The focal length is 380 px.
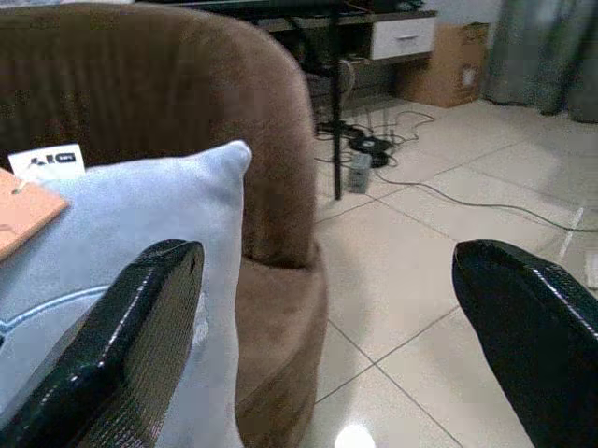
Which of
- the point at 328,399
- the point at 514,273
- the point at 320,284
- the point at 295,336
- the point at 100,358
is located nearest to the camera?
the point at 100,358

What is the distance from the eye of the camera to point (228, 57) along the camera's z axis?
1.781 ft

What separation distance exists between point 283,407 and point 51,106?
0.611m

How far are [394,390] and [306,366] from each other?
34.5 cm

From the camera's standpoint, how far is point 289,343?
1.506 ft

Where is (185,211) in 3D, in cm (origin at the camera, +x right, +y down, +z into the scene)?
(-7.0, -0.6, 23.6)

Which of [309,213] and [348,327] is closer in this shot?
[309,213]

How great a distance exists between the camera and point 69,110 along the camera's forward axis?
25.43 inches

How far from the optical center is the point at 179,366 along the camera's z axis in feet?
0.287

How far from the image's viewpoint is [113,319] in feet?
0.205

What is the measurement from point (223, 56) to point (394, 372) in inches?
27.19

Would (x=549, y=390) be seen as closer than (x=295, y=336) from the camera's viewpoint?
Yes

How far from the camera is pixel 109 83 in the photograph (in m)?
0.641

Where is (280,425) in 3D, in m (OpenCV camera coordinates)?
(-0.021, 0.261, 0.480)

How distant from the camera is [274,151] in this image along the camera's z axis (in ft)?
1.583

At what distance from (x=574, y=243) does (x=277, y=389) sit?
113.7 centimetres

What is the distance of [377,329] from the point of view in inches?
35.36
